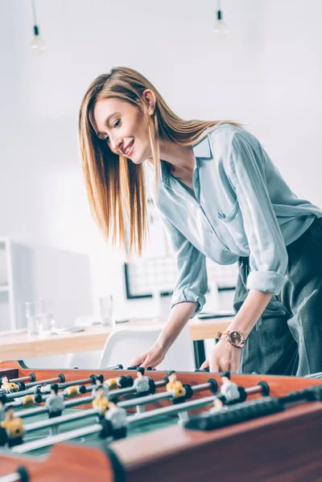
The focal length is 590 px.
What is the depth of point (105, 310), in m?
3.398
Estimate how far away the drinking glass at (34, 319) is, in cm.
319.3
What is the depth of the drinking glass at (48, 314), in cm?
324.4
